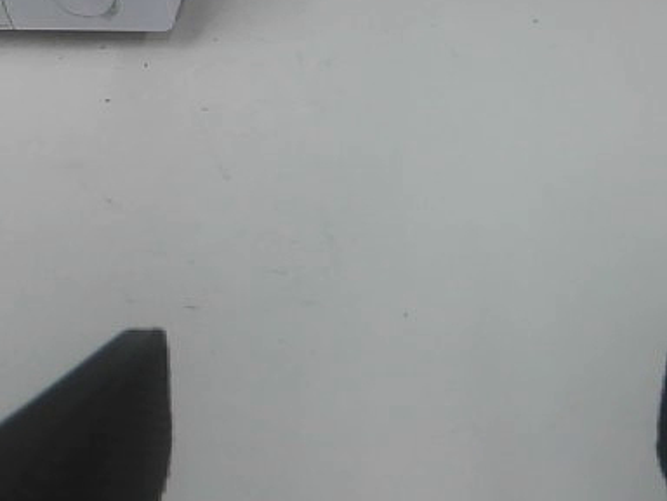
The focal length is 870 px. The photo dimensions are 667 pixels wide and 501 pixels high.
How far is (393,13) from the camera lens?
0.545m

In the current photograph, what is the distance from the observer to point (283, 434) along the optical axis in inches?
14.84

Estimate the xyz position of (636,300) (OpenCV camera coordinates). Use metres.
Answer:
(0.143, 0.024, 0.403)

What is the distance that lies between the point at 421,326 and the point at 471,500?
82 mm

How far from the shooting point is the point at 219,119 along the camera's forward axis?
495 millimetres

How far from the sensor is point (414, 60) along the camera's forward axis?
0.516 metres

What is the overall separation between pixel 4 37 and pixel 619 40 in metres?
0.379

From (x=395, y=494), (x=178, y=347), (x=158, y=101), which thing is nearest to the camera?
(x=395, y=494)

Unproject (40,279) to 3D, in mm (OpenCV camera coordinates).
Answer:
(-138, 12, 435)

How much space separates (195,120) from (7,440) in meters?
0.416

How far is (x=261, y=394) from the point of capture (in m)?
0.389

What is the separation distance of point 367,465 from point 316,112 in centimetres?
21.1

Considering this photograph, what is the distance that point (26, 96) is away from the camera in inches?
20.21

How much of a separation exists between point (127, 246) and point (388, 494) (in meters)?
0.180

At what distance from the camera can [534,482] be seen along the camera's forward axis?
0.355 m

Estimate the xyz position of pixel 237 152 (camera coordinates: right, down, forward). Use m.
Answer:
(-0.053, -0.054, 0.478)

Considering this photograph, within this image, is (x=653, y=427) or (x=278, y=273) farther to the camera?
(x=278, y=273)

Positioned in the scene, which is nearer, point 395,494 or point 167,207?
point 395,494

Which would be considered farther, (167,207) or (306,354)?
(167,207)

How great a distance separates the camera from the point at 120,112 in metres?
0.503

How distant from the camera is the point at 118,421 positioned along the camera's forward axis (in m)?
0.104

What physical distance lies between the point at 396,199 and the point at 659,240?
0.440 ft

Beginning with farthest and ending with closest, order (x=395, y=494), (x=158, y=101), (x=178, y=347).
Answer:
1. (x=158, y=101)
2. (x=178, y=347)
3. (x=395, y=494)
